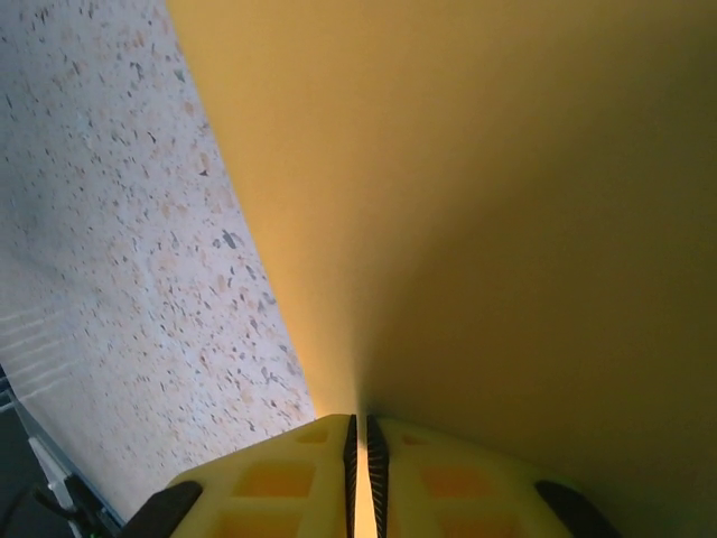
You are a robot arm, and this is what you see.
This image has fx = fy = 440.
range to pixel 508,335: 6 cm
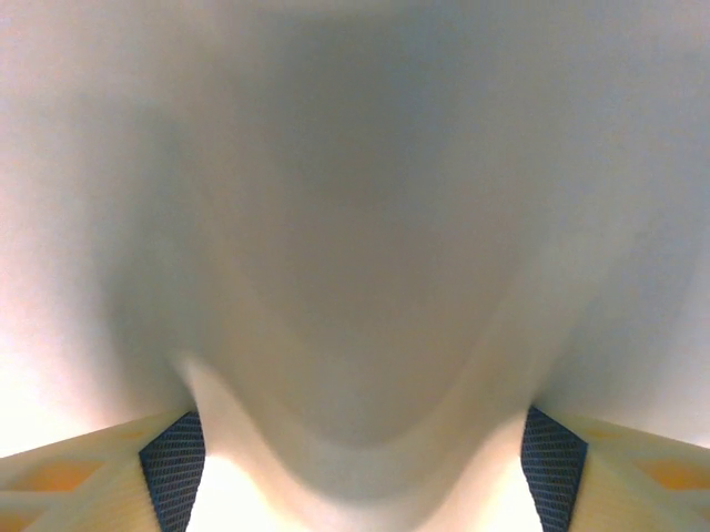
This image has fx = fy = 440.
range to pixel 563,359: 9 cm
